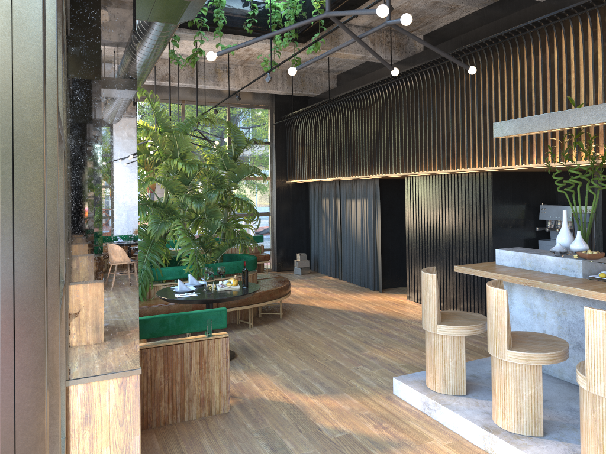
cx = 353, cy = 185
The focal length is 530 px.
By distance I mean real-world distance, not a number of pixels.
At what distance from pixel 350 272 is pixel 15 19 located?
9519 millimetres

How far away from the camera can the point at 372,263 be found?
9.44 metres

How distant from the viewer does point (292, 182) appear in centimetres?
1195

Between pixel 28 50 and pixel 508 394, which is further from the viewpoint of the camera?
pixel 508 394

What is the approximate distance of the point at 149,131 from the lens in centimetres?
715

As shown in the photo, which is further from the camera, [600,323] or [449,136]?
[449,136]

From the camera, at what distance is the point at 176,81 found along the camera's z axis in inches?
405

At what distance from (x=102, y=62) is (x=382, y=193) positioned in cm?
694

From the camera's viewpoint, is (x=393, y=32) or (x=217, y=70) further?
(x=217, y=70)

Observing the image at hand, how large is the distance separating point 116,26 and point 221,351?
2.62 m

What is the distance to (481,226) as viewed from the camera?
7030mm

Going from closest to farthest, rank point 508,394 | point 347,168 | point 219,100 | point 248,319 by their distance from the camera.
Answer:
point 508,394 → point 248,319 → point 347,168 → point 219,100

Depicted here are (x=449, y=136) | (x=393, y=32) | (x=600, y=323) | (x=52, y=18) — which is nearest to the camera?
(x=52, y=18)

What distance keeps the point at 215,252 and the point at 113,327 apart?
15.7 feet

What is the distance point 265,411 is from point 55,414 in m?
2.57

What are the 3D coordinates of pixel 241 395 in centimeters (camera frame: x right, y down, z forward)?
(-99, 187, 467)

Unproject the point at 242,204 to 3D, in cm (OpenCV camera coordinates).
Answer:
(-176, 31, 840)

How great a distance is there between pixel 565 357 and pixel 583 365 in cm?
33

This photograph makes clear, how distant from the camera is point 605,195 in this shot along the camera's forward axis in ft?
20.5

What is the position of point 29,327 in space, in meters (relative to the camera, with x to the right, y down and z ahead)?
(-0.69, 0.30, 1.13)

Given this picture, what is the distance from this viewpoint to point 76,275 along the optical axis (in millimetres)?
2935

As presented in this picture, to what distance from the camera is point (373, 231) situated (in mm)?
9448

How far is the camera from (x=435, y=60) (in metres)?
6.83
